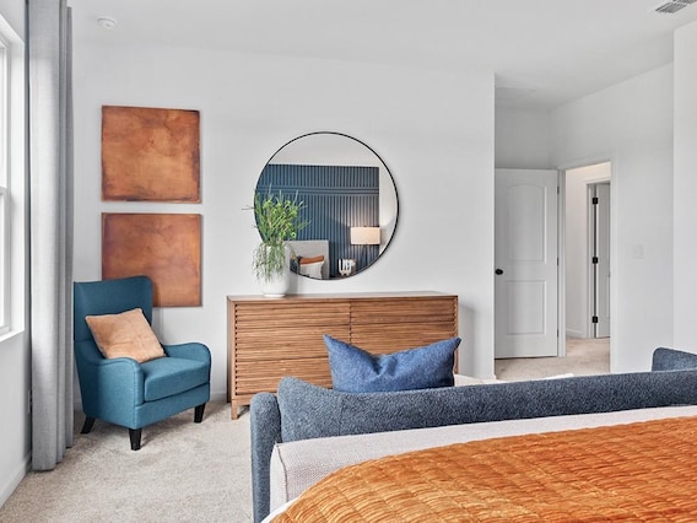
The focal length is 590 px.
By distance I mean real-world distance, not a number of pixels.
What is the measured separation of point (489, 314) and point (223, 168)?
8.32ft

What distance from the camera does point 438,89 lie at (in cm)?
489

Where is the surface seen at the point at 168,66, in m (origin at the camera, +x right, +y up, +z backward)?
(-1.33, 1.44, -4.33)

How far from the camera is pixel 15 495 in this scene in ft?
8.78

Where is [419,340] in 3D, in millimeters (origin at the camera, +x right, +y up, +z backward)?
(520, -583, -4315)

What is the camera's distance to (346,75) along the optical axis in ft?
15.3

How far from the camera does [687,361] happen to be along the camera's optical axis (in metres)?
1.73

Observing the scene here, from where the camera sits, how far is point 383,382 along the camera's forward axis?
159 centimetres

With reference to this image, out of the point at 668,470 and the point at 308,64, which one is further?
the point at 308,64

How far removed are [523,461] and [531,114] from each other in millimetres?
5874

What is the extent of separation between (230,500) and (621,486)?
208 cm

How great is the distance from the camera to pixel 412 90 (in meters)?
4.82

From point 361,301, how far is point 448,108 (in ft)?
6.15

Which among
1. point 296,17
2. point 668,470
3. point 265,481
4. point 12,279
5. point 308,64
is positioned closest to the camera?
point 668,470

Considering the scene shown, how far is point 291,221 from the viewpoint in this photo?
14.9 feet

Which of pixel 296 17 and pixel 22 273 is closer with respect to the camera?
pixel 22 273

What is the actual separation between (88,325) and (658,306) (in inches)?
177

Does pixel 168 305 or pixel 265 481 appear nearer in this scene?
pixel 265 481

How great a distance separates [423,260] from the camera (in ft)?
16.0

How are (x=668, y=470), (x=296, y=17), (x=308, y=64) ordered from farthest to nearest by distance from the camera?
(x=308, y=64) > (x=296, y=17) > (x=668, y=470)

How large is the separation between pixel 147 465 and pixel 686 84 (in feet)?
13.6

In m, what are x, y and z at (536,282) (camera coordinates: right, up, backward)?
(1.98, -0.23, -6.15)

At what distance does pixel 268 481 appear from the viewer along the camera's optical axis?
1.57m
